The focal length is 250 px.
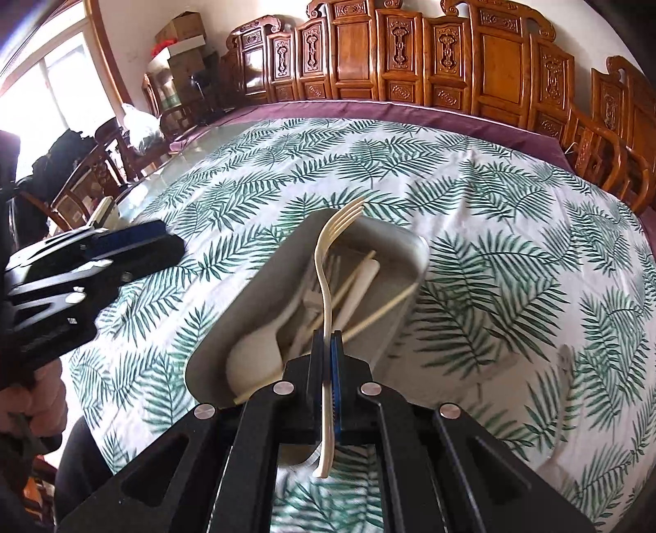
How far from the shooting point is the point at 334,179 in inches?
14.43

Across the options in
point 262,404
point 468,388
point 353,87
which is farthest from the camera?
point 353,87

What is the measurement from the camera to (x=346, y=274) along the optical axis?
24.3 centimetres

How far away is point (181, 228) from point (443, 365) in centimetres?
42.0

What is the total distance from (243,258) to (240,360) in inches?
5.54

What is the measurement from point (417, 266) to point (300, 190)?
8.85 inches

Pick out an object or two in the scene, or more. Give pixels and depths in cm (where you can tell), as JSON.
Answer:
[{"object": "cream plastic fork", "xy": [326, 304]}, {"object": "spoon", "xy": [254, 357], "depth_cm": 19.5}, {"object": "counter", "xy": [492, 213], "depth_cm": 27.2}, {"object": "grey tray", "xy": [254, 312], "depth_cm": 21.2}]

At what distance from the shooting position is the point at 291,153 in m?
0.456

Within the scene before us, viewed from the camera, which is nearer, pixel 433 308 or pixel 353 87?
pixel 433 308

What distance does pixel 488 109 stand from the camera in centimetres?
71.7

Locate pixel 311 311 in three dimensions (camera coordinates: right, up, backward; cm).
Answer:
(-1.3, -3.2, -23.0)

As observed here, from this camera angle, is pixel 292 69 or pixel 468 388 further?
pixel 292 69

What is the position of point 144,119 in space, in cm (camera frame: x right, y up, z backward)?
(-124.8, 107.7, -113.8)

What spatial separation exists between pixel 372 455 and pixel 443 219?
0.263 meters

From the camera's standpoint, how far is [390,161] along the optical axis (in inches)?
14.77

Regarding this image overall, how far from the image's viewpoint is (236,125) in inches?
27.63

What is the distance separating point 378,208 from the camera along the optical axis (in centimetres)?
31.0

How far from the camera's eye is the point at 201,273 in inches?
11.64
